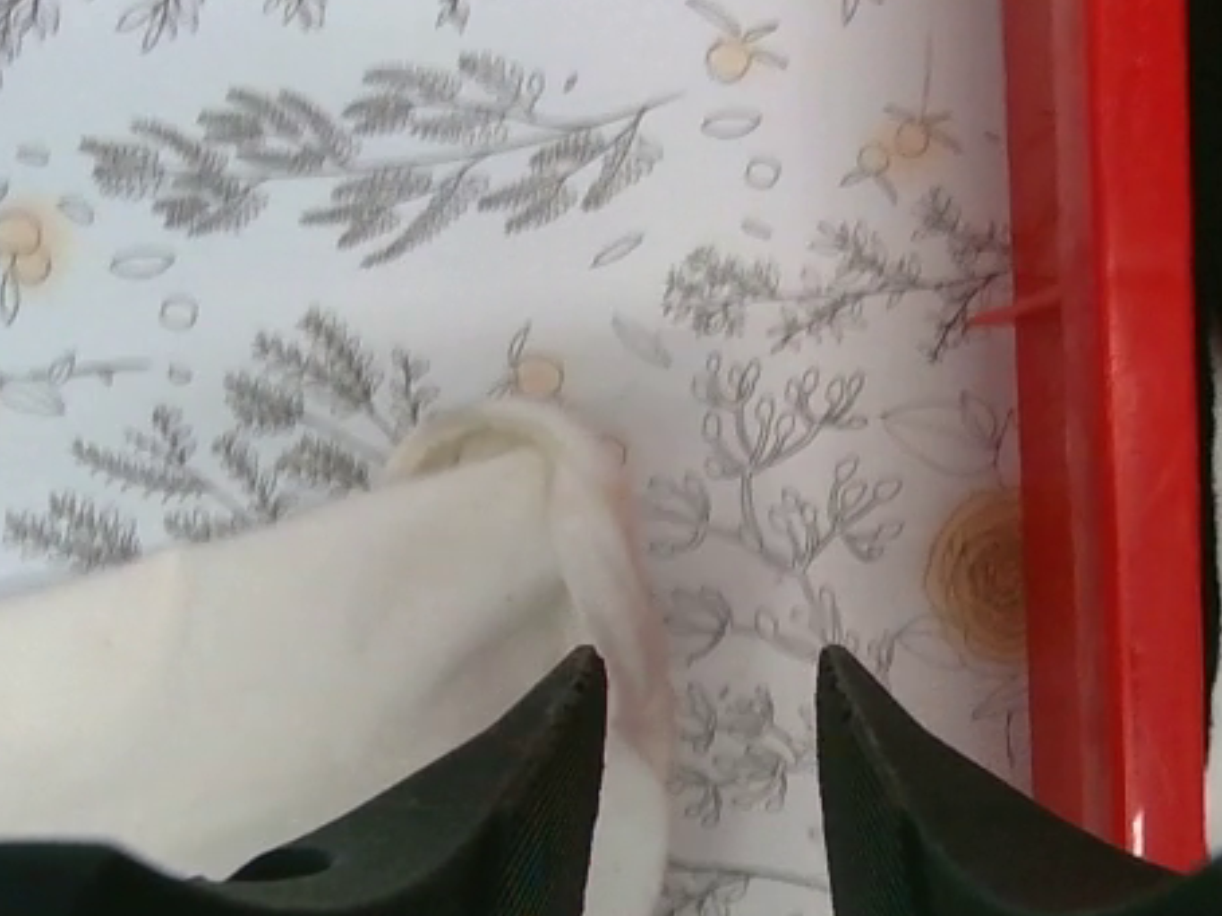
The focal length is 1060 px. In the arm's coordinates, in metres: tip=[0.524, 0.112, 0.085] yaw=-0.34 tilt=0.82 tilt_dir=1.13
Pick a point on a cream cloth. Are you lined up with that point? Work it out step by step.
Cream cloth: pixel (189, 707)
Spot straight below the gripper: (677, 606)
Gap right in the image ~ -0.093 m
Gap up in the image ~ -0.017 m
Image right, in the arm's axes = (cos(yaw), sin(yaw)) = (cos(-0.34), sin(-0.34)) = (0.943, -0.333)
Image up, in the arm's axes = (-sin(yaw), cos(yaw)) = (0.333, 0.943)
Move = gap right * image right + gap up * image up = -0.093 * (0.943, -0.333) + (-0.017) * (0.333, 0.943) = (-0.093, 0.015) m
Target = tip + move = (0.524, 0.112) + (-0.093, 0.015) = (0.431, 0.127) m
Distance to move = sqrt((-0.093)**2 + 0.015**2) = 0.094 m
Lined up (within 0.02 m)? 0.094 >= 0.02, so no
